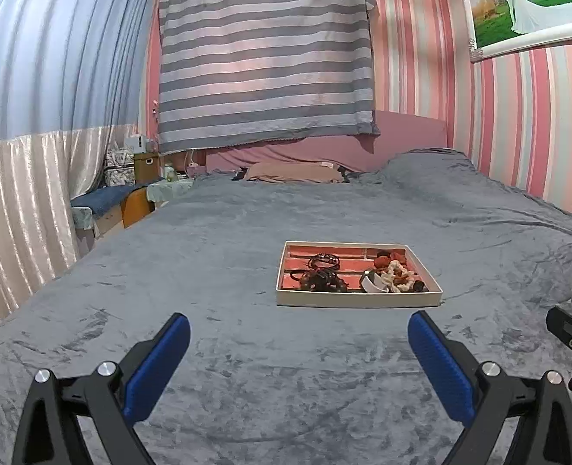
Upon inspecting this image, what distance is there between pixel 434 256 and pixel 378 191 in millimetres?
851

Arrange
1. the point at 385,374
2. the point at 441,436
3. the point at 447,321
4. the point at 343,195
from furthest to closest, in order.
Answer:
the point at 343,195, the point at 447,321, the point at 385,374, the point at 441,436

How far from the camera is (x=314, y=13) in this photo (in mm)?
1544

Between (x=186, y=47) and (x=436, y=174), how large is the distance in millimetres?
2107

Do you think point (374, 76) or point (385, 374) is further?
point (374, 76)

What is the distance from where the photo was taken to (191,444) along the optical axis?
0.215 meters

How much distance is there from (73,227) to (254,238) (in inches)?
53.03

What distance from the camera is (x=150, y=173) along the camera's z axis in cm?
209.8

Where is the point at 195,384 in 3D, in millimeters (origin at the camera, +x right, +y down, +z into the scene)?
(-123, 204, 302)

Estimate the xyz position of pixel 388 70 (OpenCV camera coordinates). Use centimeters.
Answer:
(84.1, -136.5, 181.9)

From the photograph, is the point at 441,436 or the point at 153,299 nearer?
the point at 441,436

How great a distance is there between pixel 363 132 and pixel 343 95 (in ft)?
1.124

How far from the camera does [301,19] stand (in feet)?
5.167

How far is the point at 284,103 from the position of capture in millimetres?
1845

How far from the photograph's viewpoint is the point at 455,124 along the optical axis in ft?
5.709

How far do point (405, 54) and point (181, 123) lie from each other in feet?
6.512

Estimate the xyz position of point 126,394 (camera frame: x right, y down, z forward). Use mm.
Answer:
(-49, 49, 59)

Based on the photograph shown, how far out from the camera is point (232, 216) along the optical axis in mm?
1005

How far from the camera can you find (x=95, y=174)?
1.664 meters

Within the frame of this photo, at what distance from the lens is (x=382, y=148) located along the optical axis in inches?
75.68

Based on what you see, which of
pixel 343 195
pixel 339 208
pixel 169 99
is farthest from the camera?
pixel 169 99

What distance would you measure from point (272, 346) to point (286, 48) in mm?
2041

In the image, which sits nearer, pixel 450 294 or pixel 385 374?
pixel 385 374
